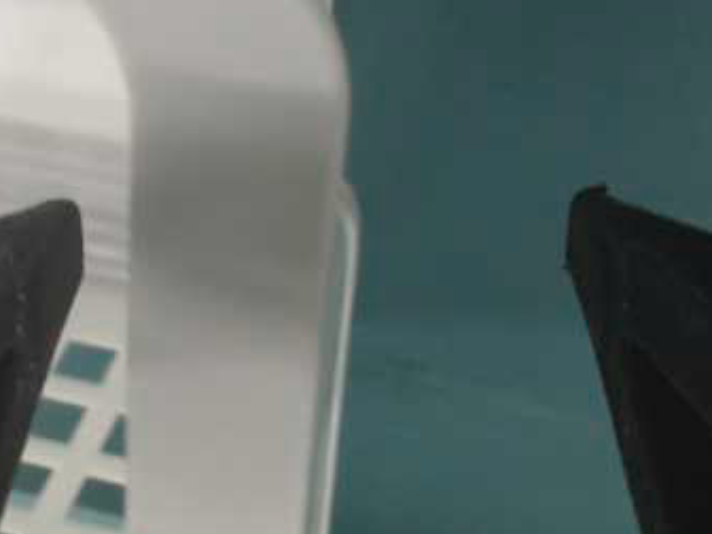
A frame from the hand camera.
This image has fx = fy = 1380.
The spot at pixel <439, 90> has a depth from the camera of 22.8 centimetres.
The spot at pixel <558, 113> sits 22.6 centimetres from the camera.
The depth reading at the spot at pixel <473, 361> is 25.5 centimetres.
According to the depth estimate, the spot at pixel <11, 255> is 13.4 centimetres from the camera.
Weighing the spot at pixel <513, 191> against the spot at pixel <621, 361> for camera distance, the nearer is the spot at pixel <621, 361>.
